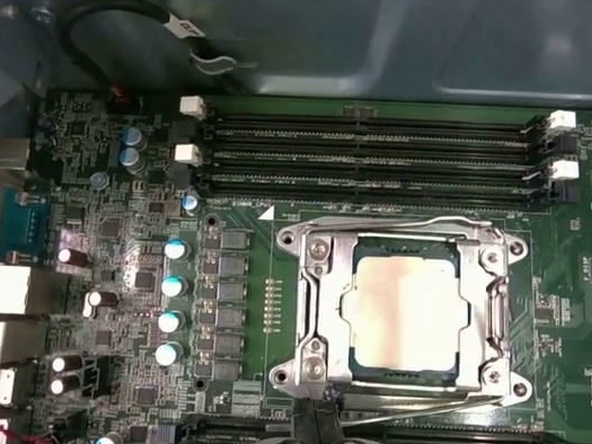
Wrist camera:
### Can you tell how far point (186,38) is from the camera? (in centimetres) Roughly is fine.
~16 cm.

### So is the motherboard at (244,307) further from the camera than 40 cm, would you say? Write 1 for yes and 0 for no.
0

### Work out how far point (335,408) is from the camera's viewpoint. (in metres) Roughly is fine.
~0.15 m.

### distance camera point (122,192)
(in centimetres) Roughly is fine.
~19 cm.

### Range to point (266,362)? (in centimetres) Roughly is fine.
~18 cm.

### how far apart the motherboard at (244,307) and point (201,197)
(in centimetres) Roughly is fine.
~5 cm.

